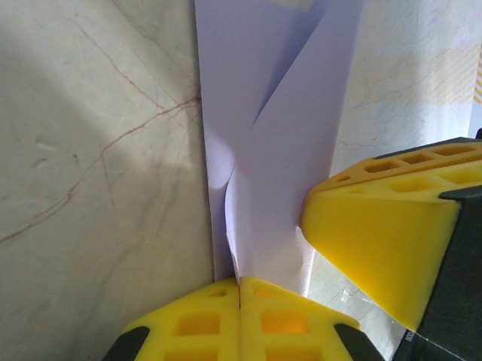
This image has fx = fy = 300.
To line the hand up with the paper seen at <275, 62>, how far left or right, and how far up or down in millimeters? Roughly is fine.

11 right and 66 up

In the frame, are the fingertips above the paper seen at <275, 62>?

no

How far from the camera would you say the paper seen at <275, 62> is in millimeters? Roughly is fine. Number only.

89

